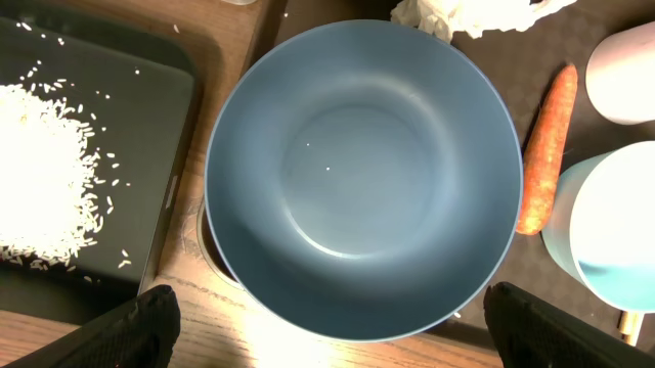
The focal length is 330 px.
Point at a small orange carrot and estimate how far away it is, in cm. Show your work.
Pixel: (544, 152)
Endpoints: (527, 234), (561, 70)
Apparent size = √((561 − 527)² + (234 − 70)²) = 167 px
Physical size ≈ 12.9 cm
Distance from the camera = focal length × physical size ÷ apparent size = 330 × 12.9 ÷ 167 = 25.5 cm
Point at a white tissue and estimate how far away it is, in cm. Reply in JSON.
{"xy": [442, 16], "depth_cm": 23.5}
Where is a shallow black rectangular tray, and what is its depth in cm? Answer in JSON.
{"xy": [146, 112], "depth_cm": 23.8}
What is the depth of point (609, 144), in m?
0.272
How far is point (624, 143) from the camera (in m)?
0.273
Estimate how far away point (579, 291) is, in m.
0.275
